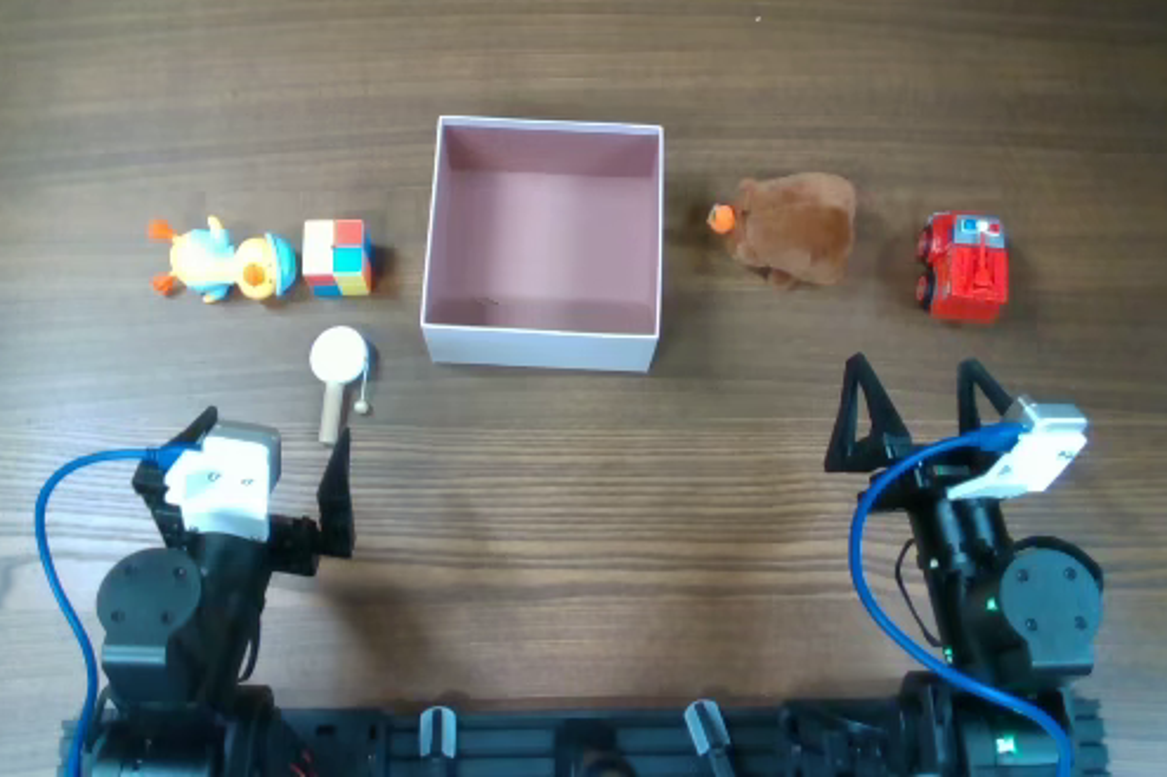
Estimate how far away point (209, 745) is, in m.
0.61
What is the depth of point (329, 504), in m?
0.71
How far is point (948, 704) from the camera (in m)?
0.65
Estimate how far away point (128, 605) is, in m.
0.58
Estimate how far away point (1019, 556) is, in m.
0.60
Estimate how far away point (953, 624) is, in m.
0.67
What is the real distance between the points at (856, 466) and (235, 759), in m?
0.42
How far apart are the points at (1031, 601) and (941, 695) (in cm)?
9.5
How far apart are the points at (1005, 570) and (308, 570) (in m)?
0.44
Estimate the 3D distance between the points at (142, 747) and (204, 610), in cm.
8.8
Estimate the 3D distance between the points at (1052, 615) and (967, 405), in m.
0.21
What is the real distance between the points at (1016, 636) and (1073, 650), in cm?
2.9
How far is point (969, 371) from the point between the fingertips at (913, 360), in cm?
4.8
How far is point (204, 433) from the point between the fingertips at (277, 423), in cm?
5.2
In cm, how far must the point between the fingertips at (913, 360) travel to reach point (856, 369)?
5.4
